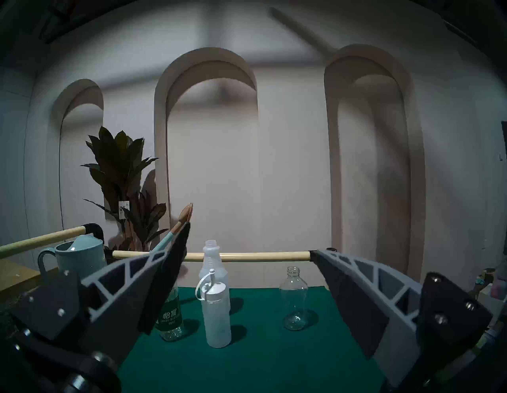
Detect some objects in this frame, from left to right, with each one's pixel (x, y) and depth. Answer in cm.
1. light blue pitcher: [84, 255]; 35.3 cm
2. green potted plant: [119, 164]; 120.2 cm
3. clear glass bottle: [169, 323]; 36.2 cm
4. white squeeze bottle: [212, 259]; 45.1 cm
5. plastic water bottle: [215, 309]; 34.6 cm
6. clear glass bottle: [293, 290]; 39.4 cm
7. wooden pole: [303, 256]; 54.3 cm

